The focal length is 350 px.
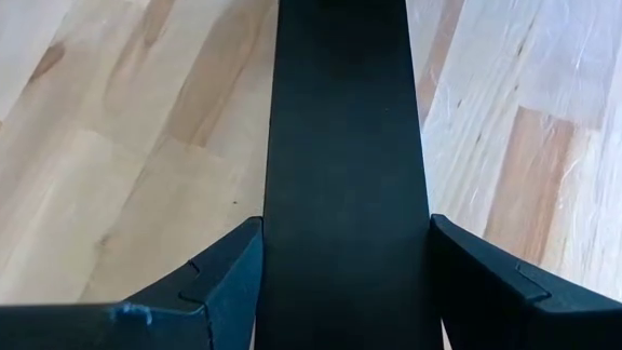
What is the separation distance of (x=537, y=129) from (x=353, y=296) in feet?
0.492

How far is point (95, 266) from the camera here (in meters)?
0.173

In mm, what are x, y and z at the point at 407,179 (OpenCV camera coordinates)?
(28, 1, 100)

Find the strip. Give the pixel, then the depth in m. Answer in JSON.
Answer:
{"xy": [345, 140], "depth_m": 0.105}

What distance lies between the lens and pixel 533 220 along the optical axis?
16.9 centimetres

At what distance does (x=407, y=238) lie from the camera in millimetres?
94

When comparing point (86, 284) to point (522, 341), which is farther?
point (86, 284)

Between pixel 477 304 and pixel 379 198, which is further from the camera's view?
pixel 379 198

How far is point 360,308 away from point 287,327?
1.8 centimetres

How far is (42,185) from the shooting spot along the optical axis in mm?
184

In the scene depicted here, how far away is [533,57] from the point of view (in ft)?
0.618

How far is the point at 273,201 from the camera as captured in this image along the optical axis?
9.8 cm

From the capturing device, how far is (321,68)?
0.115m

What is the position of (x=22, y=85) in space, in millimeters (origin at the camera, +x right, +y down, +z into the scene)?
(-163, -50, 198)

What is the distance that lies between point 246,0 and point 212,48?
3.6 centimetres

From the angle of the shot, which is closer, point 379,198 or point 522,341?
point 522,341

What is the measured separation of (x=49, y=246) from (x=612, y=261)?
0.274 metres

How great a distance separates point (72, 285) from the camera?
0.172 metres
